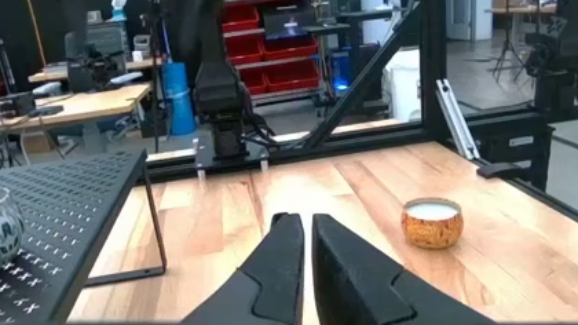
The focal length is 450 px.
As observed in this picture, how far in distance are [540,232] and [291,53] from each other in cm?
447.8

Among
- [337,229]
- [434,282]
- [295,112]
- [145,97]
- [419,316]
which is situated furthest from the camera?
[295,112]

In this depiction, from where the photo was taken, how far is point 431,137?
79.3 cm

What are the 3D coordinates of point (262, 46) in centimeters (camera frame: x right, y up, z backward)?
(-29.2, 123.9, -473.8)

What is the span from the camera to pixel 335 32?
3.610 m

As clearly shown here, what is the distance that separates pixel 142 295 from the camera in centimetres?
43.9

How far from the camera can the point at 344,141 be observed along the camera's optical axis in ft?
2.589

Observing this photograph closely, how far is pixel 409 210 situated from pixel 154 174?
0.457m

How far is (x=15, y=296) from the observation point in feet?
0.680

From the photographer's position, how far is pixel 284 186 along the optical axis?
0.671 metres

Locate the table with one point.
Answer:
[304, 269]

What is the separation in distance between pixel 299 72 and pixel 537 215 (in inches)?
175.44

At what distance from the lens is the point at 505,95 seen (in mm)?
3500

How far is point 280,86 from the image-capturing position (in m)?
4.882

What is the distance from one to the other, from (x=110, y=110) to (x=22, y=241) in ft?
6.026

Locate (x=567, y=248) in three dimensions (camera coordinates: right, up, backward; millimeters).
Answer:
(271, -84, -445)

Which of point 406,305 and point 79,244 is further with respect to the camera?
point 79,244

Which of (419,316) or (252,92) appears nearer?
(419,316)
